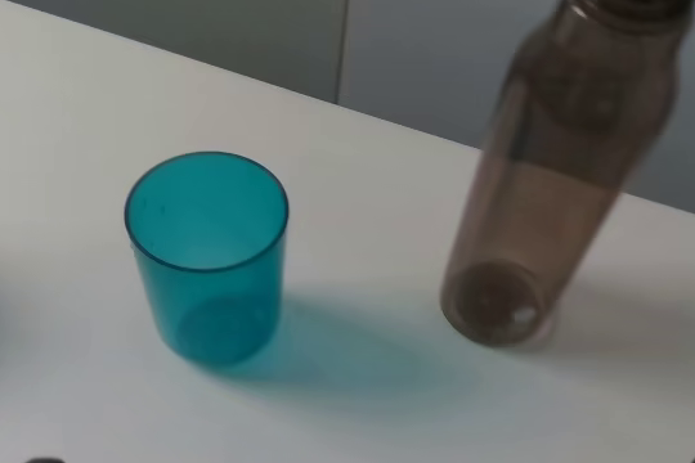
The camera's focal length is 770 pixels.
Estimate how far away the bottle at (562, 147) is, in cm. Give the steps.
True size ≈ 6.1 cm
Endpoints: (492, 124), (632, 170)
Size in the image = sqrt((632 - 492)^2 + (170 - 124)^2) = 147 px
Distance = focal length * true size / size in the image = 770 * 6.1 / 147 = 32.0 cm
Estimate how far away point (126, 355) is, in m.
0.41
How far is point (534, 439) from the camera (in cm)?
40.6
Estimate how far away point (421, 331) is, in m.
0.44
